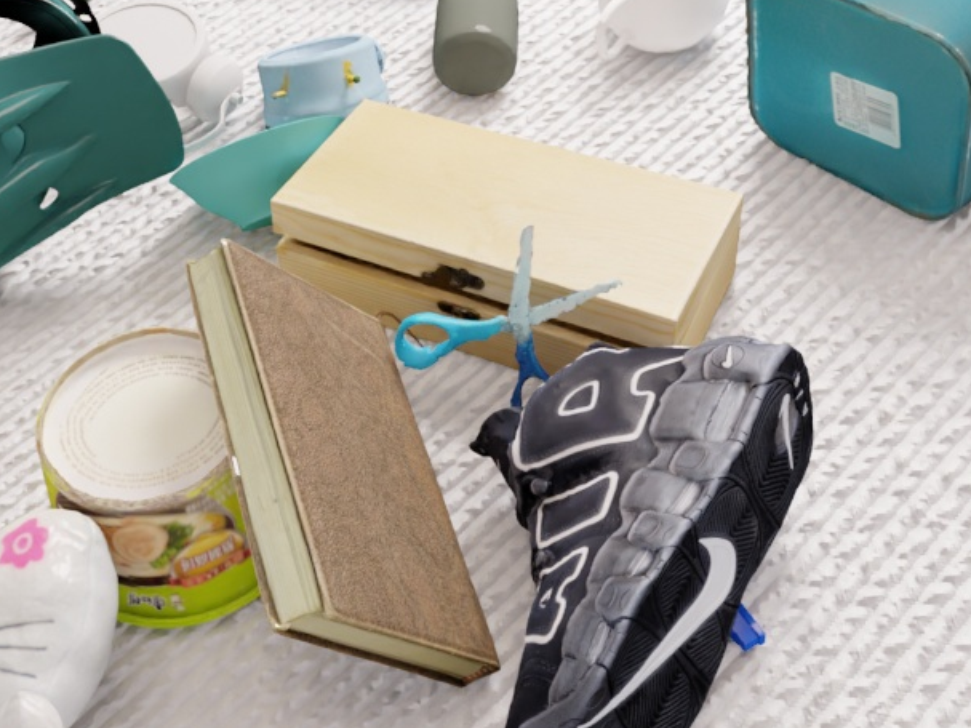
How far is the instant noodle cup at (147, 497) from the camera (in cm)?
77.5
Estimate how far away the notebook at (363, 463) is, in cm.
74.1
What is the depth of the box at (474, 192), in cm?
87.3
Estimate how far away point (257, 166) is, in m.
0.926
